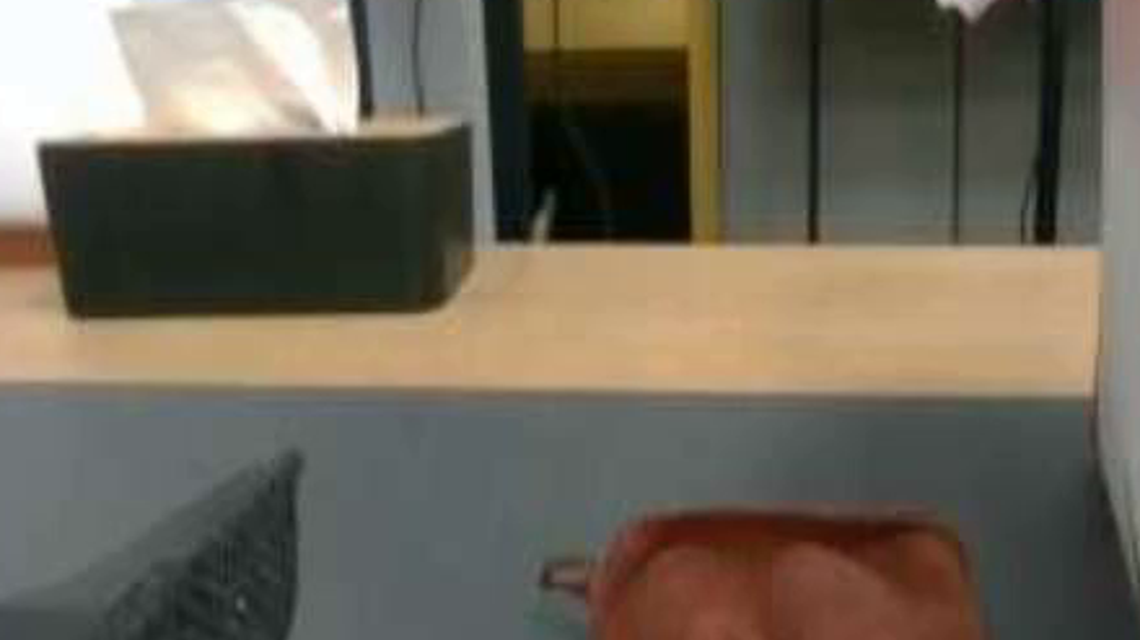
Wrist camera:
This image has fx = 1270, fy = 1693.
Please, the length of the tissue box at pixel 291,221? Give it in inches. A rough figure will do.
I make the tissue box at pixel 291,221 about 10 inches.
In this picture, how far from the camera is the tissue box at pixel 291,221? Give it in inches. A rough figure will do.
The tissue box at pixel 291,221 sits about 29 inches away.
